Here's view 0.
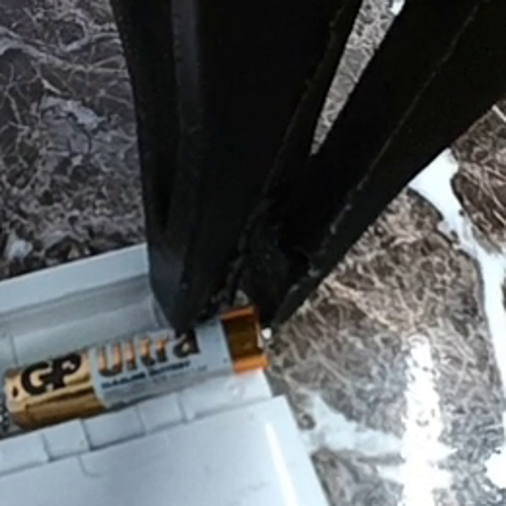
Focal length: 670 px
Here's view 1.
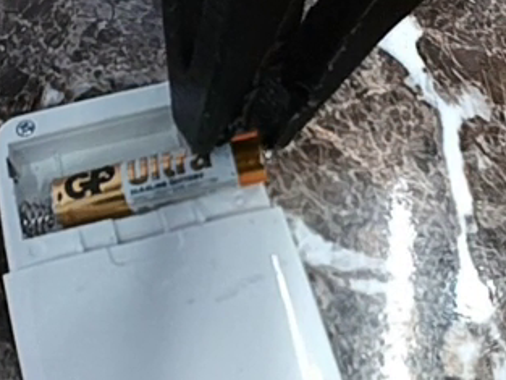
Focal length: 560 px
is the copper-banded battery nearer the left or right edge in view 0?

left

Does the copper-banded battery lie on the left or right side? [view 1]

left

